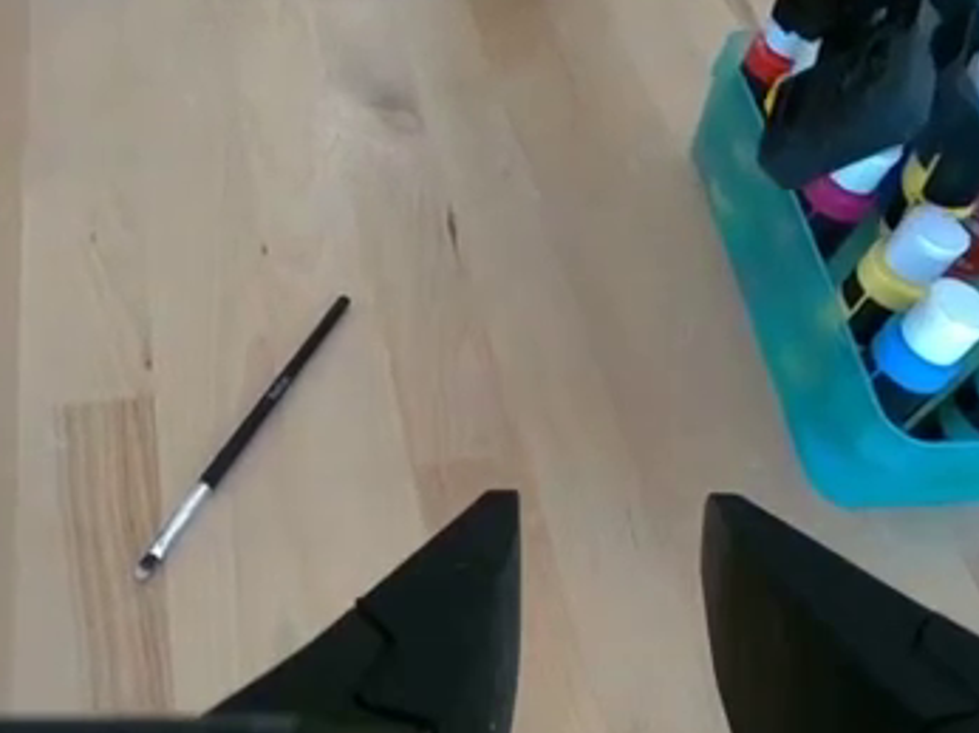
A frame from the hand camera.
How far to the side of the end effector does the teal tray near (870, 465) lie?
=> Relative to the jaws, the side-to-side position of the teal tray is 0.13 metres right.
Would a 0.4 metres advance of the TCP along its approach vector fall short of the teal tray? Reply YES or NO.
=> NO
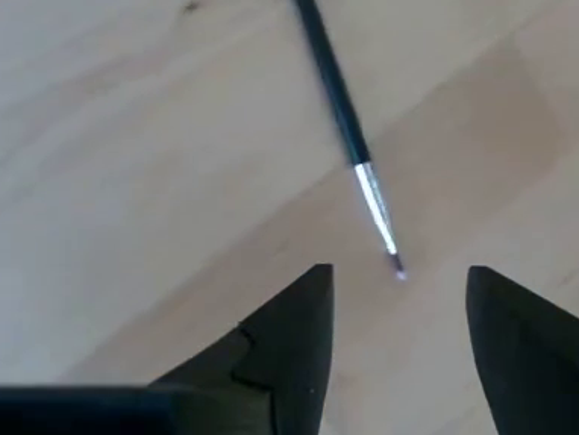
How far to the side of the end effector does the silver ferrule lie?
=> Relative to the jaws, the side-to-side position of the silver ferrule is 0.01 metres left.
Would a 0.032 metres advance of the TCP along its approach vector fall short of the silver ferrule? Reply YES or NO.
=> YES
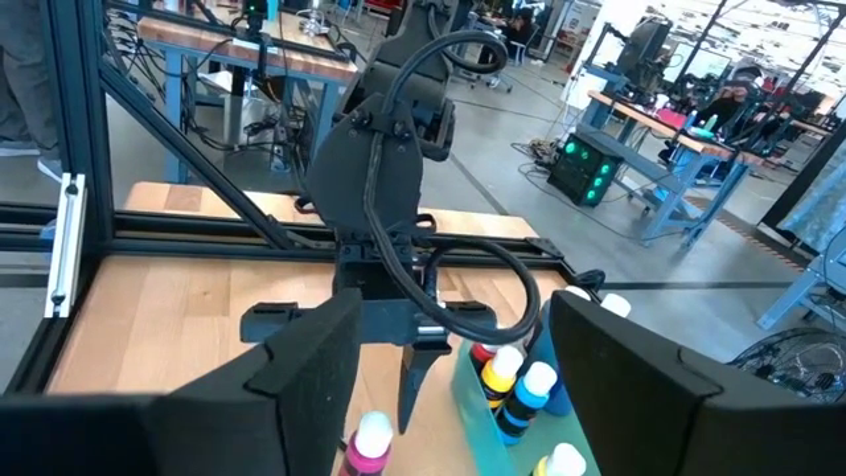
How far to the side of the end effector does the pink bottle lie?
=> Relative to the jaws, the side-to-side position of the pink bottle is 0.05 metres left.
Would a 0.1 metres advance of the TCP along its approach vector fall short of the pink bottle? Reply YES or NO.
=> YES
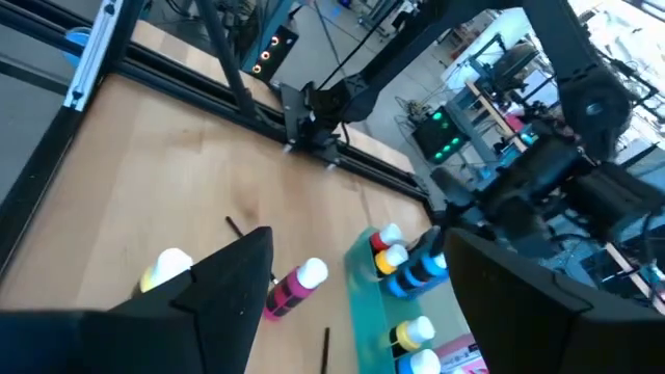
How far to the side of the end effector does the teal tray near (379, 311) lie?
=> Relative to the jaws, the side-to-side position of the teal tray is 0.05 metres right.
Would a 0.5 metres advance of the TCP along its approach vector fall short of the teal tray? Reply YES or NO.
=> NO
